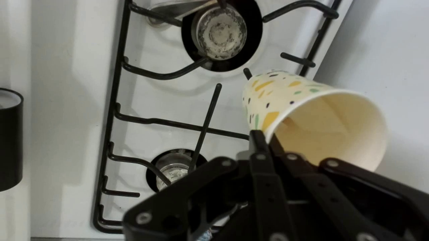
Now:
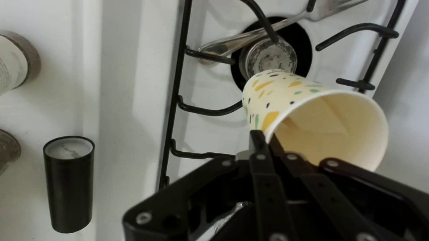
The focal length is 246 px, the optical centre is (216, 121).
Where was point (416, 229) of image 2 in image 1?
on the gripper
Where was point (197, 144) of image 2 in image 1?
[143, 109]
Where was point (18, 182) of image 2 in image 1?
out of view
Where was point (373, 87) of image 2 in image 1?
[314, 65]
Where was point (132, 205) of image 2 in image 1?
[72, 171]
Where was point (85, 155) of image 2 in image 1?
[10, 107]
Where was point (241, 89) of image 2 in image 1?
[193, 58]
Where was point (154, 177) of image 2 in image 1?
[97, 142]
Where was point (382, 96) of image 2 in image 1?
[324, 76]
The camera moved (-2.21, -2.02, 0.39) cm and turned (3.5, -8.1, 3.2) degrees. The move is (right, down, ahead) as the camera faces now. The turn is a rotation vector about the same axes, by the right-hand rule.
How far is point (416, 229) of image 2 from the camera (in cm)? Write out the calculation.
Match in image 1: it moves with the camera, so can't triangulate
Estimated depth ≈ 8.8 cm
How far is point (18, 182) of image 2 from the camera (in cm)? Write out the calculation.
Match in image 1: out of view, so can't triangulate
Estimated depth ≈ 25.7 cm
